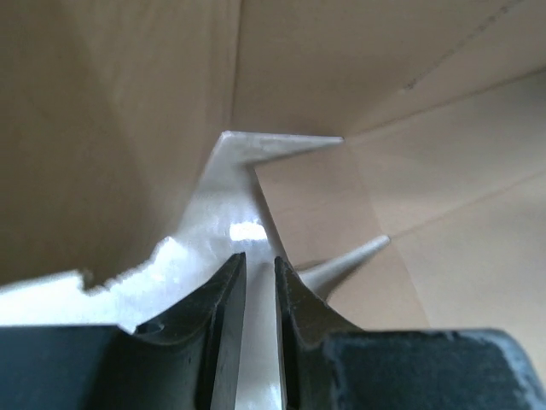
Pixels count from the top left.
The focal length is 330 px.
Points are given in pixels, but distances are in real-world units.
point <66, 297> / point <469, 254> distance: 0.205 metres
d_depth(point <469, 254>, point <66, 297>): 0.033 metres
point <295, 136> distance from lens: 0.179 metres
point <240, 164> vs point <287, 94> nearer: Point <287, 94>
